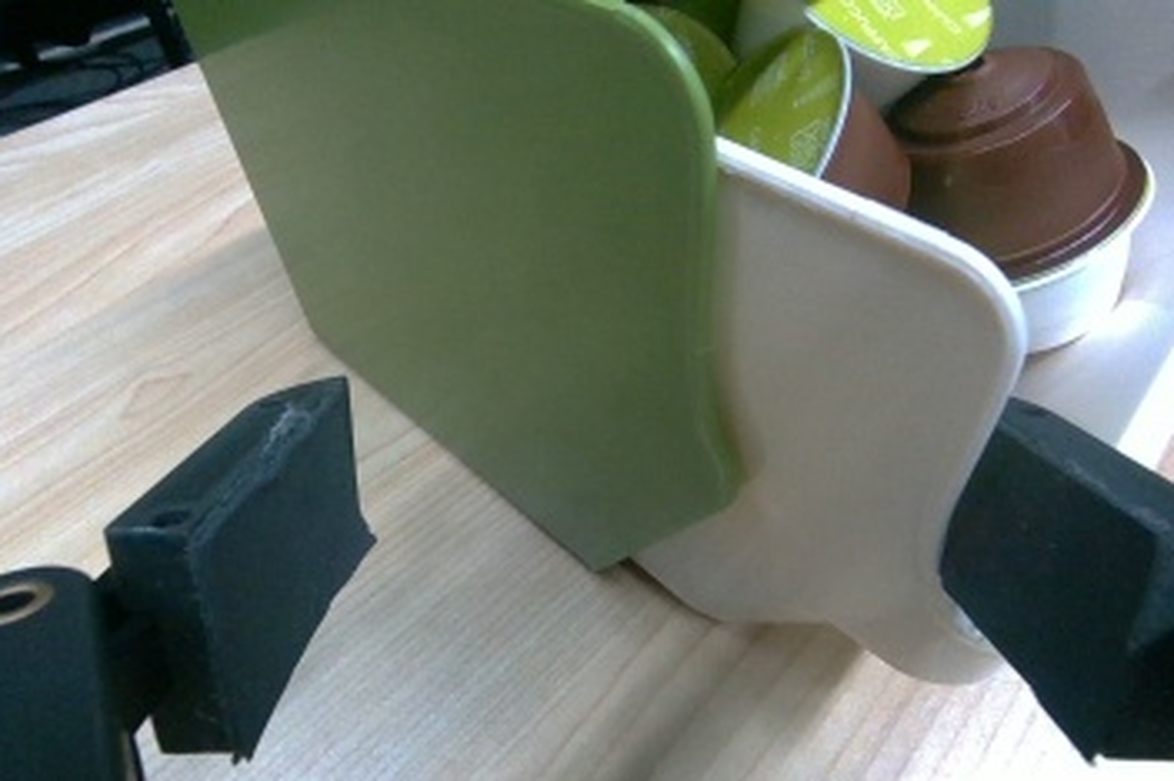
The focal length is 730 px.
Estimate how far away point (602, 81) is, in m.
0.079
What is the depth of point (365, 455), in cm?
19.7
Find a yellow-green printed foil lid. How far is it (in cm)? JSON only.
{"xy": [925, 35], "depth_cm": 13.0}
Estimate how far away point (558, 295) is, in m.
0.110
